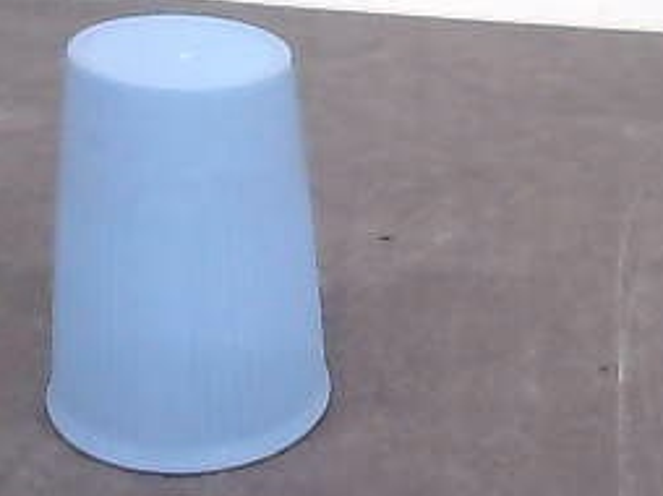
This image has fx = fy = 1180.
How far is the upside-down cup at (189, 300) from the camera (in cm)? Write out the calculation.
Physical size ≈ 12.5 cm
Edges: (189, 16), (189, 473)
Apparent size = 473 - 16 = 457 px
Distance = focal length · physical size / apparent size = 1180 · 12.5 / 457 = 32.3 cm
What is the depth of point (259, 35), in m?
0.322
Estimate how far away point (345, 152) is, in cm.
52.3
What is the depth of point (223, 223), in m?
0.302
